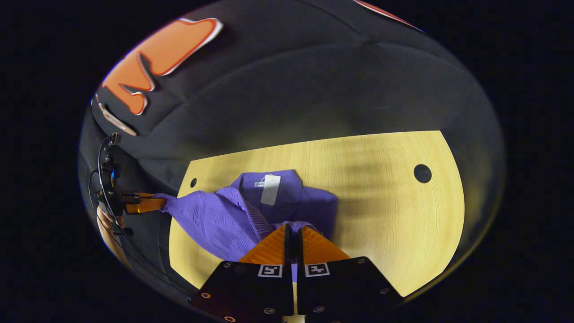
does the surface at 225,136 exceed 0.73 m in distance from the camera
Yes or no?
No
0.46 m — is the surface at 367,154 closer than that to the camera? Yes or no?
Yes
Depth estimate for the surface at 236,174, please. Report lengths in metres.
0.454 m
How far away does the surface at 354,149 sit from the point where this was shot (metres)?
0.337 m
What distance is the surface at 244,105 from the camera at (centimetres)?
23.6 cm
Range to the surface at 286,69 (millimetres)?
156 mm
